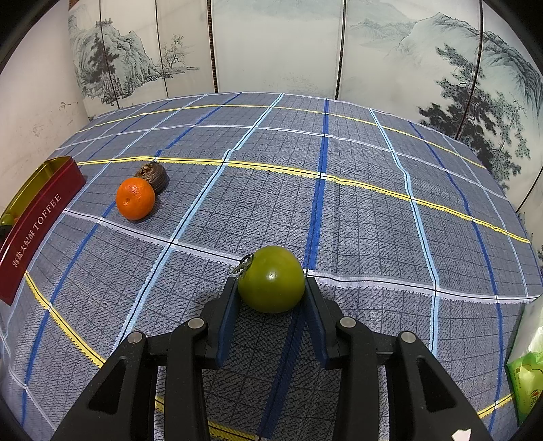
Which is nearer to the camera, would you say: the painted folding screen at (x=271, y=51) or the blue-grey checked cloth at (x=339, y=203)? Tell me briefly. That would be the blue-grey checked cloth.
Depth-wise, the dark brown fruit at (x=152, y=175) or the spot at pixel (x=157, y=158): which comes first? Tell me briefly. The nearer one is the dark brown fruit at (x=152, y=175).
Tell me which of the spot at pixel (x=318, y=161) and the tangerine at (x=135, y=197) sits nearer to the lens. Tell me briefly. It's the tangerine at (x=135, y=197).
I'm trying to figure out if the spot at pixel (x=196, y=114) or the spot at pixel (x=375, y=267) is closer to the camera. Which? Tell me briefly. Closer: the spot at pixel (x=375, y=267)
